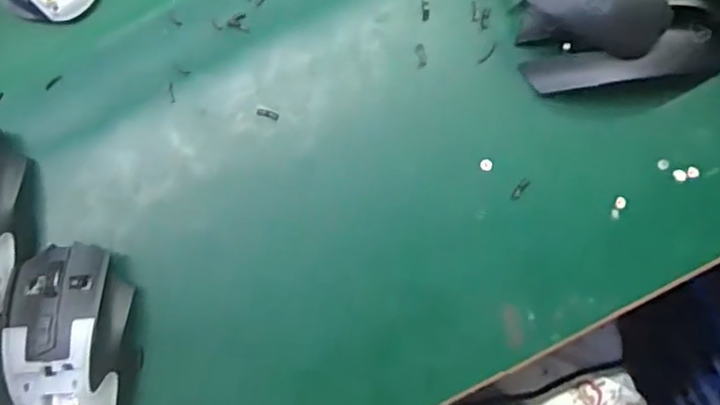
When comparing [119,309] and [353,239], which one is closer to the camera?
[119,309]

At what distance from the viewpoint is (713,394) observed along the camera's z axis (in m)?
0.890

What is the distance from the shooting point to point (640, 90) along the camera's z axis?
39.7 cm

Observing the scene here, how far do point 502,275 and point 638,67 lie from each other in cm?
13.9

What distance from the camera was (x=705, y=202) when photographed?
15.45 inches

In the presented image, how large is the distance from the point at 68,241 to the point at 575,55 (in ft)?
1.052

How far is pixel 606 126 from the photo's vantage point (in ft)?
1.302

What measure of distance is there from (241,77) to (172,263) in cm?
12.3

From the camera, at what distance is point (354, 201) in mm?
399

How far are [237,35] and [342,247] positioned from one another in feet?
0.488

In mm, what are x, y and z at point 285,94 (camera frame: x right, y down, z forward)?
(-47, -68, 393)

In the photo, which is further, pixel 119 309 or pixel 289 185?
pixel 289 185

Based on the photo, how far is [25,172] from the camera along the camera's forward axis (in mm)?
376

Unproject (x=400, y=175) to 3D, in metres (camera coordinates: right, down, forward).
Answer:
(0.024, -0.017, 0.397)

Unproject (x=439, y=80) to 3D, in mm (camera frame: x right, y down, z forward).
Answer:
(48, -76, 399)

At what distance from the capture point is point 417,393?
14.93 inches

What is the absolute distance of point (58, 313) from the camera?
1.136 feet

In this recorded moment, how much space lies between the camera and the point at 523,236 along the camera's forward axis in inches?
15.41

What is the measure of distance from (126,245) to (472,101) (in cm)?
22.9

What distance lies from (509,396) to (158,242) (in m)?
0.289
